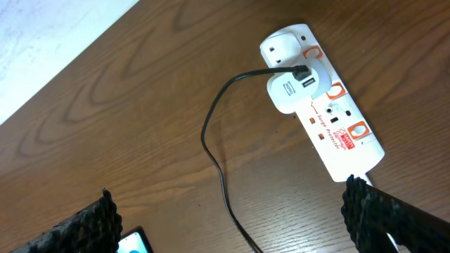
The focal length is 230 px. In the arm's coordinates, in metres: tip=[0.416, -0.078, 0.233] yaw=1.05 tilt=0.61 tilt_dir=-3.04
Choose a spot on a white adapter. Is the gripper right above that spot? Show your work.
White adapter: at (310, 94)
Spot straight below the gripper: (289, 158)
Gap right in the image ~ 0.031 m
Gap up in the image ~ 0.079 m
Image right, in the arm's axes = (cos(yaw), sin(yaw)) = (cos(1.05), sin(1.05)) = (0.498, 0.867)
Image up, in the arm's axes = (-sin(yaw), cos(yaw)) = (-0.867, 0.498)
Move = gap right * image right + gap up * image up = 0.031 * (0.498, 0.867) + 0.079 * (-0.867, 0.498) = (-0.053, 0.066) m
New position = tip + move = (0.416, -0.078) + (-0.053, 0.066) = (0.363, -0.012) m
Length of the move = sqrt((-0.053)**2 + 0.066**2) = 0.085 m
Lined up (within 0.02 m)? 0.085 >= 0.02, so no
